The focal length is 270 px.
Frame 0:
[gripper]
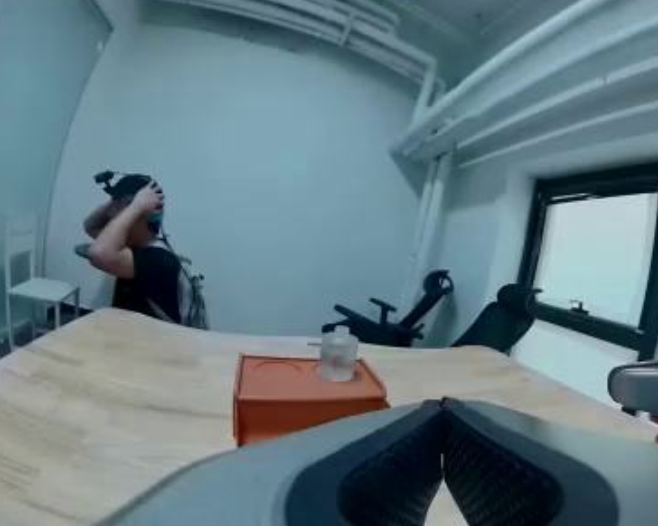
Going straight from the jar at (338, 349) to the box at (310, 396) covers 3.7 in.
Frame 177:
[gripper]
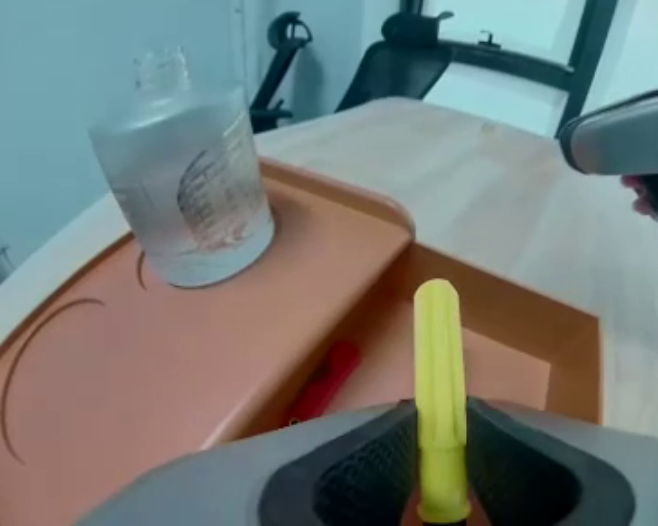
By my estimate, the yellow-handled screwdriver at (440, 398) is 3.5 in from the camera.
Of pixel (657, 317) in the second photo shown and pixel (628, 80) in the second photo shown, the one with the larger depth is pixel (628, 80) in the second photo shown.
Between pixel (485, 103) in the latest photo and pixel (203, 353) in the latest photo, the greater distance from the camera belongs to pixel (485, 103) in the latest photo.
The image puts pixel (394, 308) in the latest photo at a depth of 7.2 in.
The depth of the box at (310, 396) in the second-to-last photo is 16.1 in.
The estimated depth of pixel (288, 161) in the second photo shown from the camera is 15.6 in.
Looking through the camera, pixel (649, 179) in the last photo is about 2.7 in away.
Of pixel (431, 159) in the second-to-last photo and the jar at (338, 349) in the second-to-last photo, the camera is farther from pixel (431, 159) in the second-to-last photo.
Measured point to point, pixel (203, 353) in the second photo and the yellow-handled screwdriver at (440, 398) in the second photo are 3.5 in apart.
